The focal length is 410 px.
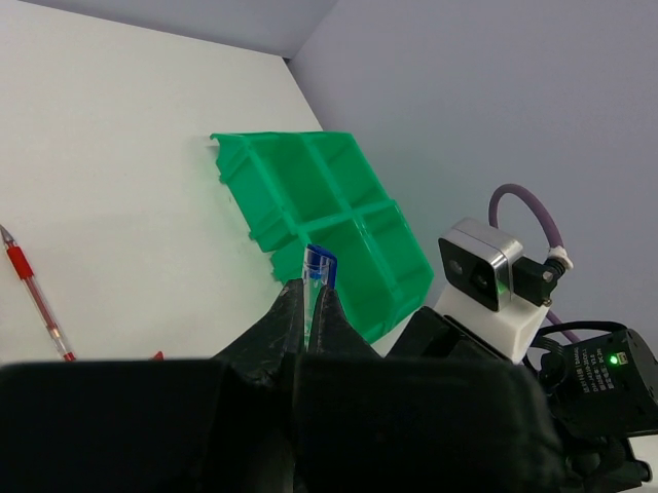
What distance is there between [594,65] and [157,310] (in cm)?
63.8

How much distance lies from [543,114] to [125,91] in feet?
1.918

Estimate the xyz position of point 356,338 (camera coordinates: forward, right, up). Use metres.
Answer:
(0.094, 0.006, -0.020)

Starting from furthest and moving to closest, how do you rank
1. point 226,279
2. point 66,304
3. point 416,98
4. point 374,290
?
point 416,98, point 374,290, point 226,279, point 66,304

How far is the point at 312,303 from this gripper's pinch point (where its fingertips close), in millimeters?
16

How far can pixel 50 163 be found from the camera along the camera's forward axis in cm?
40.8

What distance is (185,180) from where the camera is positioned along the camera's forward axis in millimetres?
512

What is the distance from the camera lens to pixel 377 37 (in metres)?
0.723

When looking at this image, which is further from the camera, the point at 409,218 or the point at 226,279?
the point at 409,218

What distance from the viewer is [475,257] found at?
0.211 meters

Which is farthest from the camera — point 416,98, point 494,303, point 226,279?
point 416,98

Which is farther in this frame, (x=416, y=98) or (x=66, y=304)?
(x=416, y=98)

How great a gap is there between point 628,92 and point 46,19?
0.745m

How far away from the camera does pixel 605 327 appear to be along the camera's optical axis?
26.1 centimetres

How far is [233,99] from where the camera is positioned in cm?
65.0

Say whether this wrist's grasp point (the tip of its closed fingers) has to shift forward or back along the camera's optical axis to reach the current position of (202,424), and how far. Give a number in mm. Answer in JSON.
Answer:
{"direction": "back", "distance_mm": 111}

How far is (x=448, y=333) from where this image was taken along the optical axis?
0.228 metres

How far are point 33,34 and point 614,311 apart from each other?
33.49 inches

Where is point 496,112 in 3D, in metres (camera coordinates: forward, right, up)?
(0.633, 0.264, 0.218)

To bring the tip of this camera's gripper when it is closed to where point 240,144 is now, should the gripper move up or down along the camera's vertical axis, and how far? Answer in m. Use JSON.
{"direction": "up", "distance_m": 0.151}

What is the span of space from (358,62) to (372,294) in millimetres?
456

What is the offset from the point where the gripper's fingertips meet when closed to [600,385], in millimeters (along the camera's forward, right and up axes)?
(79, 162, -61)

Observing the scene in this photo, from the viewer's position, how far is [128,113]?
0.501 metres

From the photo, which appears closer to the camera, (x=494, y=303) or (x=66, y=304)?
(x=494, y=303)

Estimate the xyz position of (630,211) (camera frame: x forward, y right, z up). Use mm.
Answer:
(557, 421, 55)

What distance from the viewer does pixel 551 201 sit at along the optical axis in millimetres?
614

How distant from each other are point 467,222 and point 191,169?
15.81 inches
